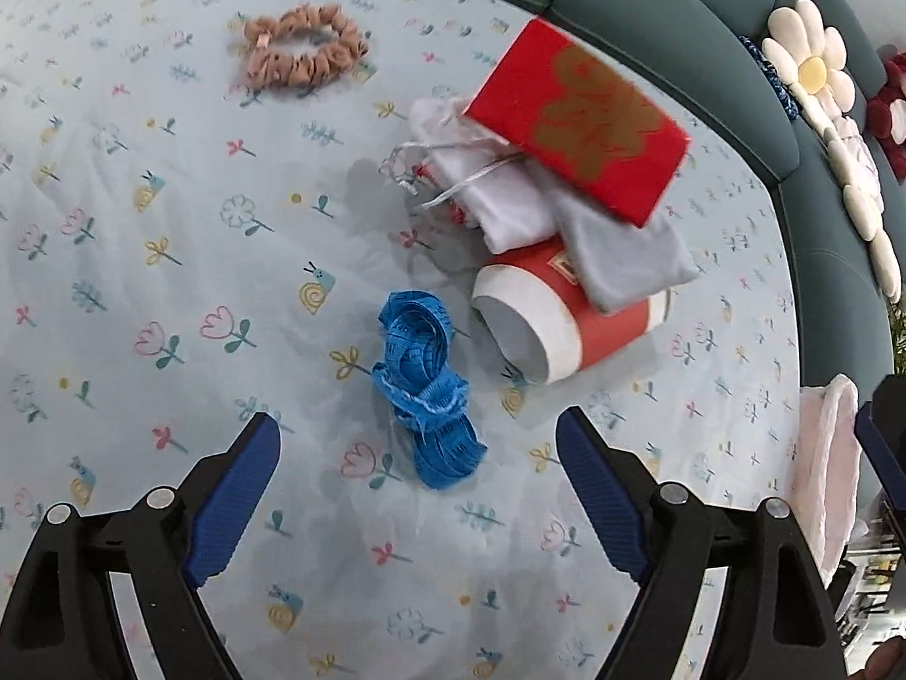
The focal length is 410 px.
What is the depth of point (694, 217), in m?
0.251
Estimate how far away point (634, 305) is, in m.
0.161
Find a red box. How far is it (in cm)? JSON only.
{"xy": [585, 125], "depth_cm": 13.5}
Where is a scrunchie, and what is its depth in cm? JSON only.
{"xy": [302, 46], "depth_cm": 20.5}
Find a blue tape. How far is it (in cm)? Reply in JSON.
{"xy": [424, 394], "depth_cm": 13.6}
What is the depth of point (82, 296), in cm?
13.5
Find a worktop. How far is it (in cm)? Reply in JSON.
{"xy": [86, 269], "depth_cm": 13.8}
